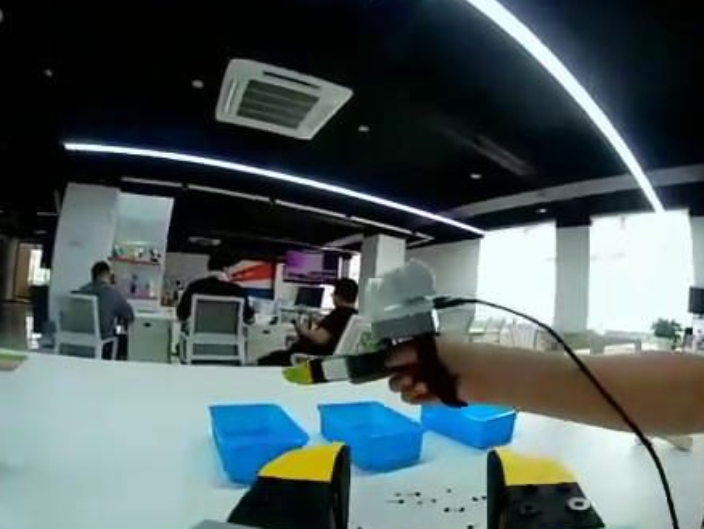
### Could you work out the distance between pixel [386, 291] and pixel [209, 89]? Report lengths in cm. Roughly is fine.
~273 cm

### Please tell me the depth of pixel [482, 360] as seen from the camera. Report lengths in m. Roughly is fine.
It's about 0.29 m away.

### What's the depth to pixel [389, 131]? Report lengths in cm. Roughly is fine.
The camera is 295 cm from pixel [389, 131].

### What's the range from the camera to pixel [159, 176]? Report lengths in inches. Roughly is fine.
Roughly 160 in.

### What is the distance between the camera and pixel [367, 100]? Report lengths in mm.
Roughly 2513 mm from the viewpoint.

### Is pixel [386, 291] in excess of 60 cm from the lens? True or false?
False

